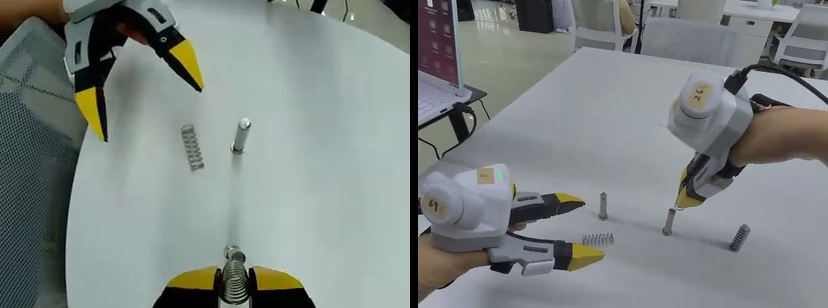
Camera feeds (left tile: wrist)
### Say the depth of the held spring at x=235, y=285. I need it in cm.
Roughly 9.8 centimeters.

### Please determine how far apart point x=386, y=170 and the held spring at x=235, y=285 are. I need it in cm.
Best guess: 28.4 centimeters.

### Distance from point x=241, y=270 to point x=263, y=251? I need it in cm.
About 10.0 centimeters.

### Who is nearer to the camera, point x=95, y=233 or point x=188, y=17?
Looks like point x=95, y=233.

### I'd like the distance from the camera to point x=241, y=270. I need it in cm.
Point x=241, y=270 sits about 10.8 centimeters away.

